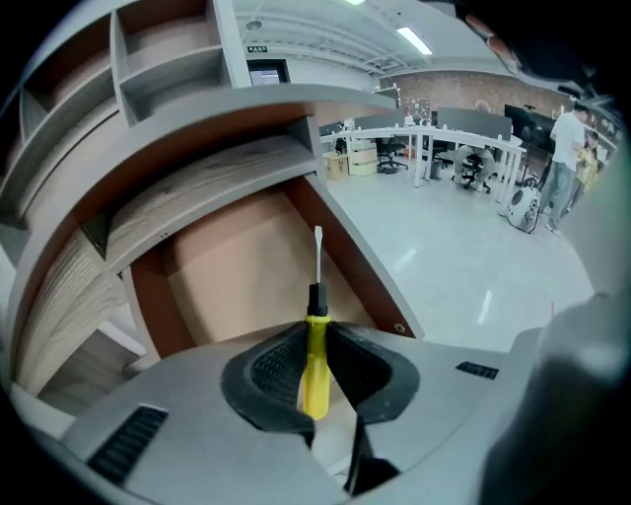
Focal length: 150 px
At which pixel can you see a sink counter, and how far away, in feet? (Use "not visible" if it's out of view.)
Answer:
not visible
